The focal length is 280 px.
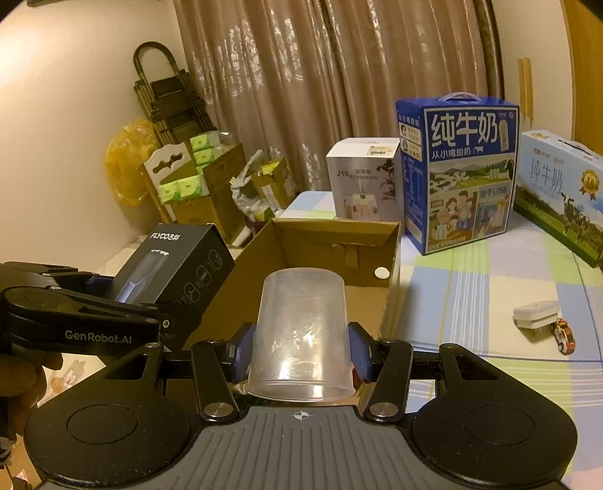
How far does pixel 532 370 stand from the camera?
0.883ft

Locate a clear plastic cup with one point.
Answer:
[302, 332]

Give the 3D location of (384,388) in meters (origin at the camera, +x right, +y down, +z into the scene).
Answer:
(0.021, 0.033, 0.066)

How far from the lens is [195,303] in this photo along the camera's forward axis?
18.6cm

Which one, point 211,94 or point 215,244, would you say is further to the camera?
point 211,94

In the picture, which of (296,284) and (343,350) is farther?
(296,284)

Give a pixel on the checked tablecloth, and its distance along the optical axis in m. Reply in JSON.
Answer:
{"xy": [486, 287], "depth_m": 0.410}

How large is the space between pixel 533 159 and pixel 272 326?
2.166 ft

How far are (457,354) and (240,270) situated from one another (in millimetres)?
351

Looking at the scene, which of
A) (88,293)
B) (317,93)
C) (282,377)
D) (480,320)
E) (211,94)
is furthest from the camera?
(211,94)

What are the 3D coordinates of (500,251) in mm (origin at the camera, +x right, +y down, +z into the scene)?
(399, -19, 464)

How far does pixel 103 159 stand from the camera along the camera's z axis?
1.250m

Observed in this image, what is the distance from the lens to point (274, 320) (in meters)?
0.126

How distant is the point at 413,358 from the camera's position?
83 mm

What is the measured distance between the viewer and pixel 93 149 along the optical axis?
1176mm

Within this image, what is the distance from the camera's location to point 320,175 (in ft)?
5.708

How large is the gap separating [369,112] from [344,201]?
1085 millimetres

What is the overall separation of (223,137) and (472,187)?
1.323m

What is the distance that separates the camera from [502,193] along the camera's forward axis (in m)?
0.441
